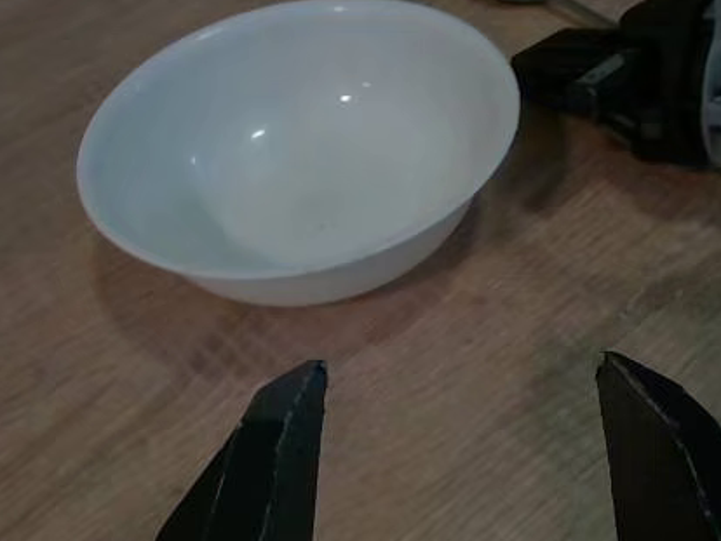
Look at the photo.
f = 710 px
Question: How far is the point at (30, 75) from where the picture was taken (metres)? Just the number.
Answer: 0.401

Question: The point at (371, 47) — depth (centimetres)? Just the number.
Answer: 30.2

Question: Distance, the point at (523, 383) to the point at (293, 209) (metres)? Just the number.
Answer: 0.117

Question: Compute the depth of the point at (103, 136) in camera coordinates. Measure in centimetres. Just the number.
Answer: 27.2

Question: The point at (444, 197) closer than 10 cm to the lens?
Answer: no

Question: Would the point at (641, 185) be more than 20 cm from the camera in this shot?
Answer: yes

